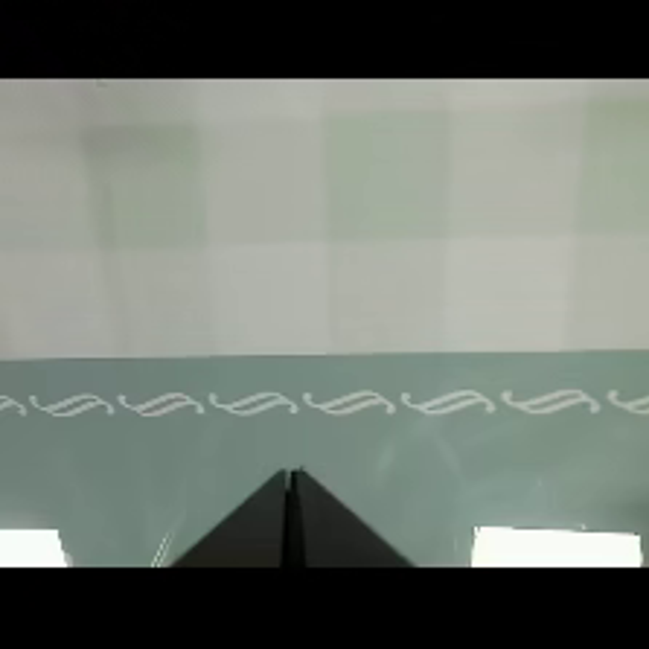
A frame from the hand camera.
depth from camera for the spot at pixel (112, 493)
10.9 inches.

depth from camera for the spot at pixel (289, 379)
10.1 inches.

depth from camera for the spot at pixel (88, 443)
10.6 inches.

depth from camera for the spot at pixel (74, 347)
10.0 inches.

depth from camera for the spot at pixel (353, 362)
9.9 inches.

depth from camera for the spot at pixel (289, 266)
9.5 inches.

